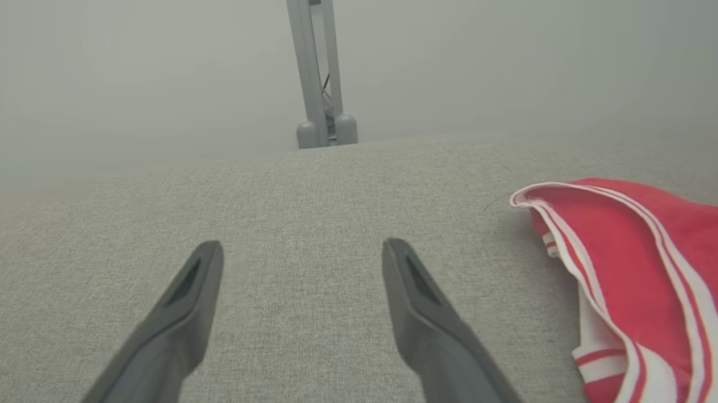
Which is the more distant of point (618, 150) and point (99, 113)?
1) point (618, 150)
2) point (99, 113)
2

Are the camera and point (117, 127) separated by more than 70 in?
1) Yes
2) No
2

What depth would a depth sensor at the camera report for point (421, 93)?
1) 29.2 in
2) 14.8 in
1

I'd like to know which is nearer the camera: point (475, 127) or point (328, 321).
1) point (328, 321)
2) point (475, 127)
1

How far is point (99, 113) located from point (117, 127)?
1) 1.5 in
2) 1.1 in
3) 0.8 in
1

